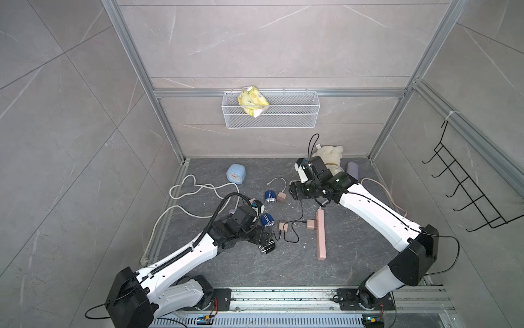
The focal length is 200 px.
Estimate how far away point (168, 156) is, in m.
1.11
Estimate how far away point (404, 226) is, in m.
0.45
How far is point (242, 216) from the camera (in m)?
0.60
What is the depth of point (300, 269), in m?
0.82
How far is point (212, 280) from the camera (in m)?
0.80
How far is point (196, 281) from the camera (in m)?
0.65
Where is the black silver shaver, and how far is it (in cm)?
(271, 245), 85.8 cm
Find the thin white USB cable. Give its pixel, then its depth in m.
(268, 183), 1.092 m
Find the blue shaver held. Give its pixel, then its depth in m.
(270, 196), 1.013 m
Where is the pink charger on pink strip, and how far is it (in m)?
(312, 224), 0.927 m
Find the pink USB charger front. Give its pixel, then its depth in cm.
(281, 196), 102.5 cm
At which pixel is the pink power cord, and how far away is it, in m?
(364, 178), 1.096 m
